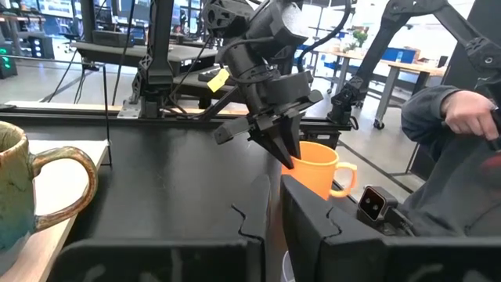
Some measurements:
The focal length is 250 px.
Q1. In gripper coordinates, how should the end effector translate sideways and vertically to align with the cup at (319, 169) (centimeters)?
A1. Right: 8.5 centimeters / down: 10.4 centimeters

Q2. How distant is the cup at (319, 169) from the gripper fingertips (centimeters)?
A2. About 26.8 centimeters

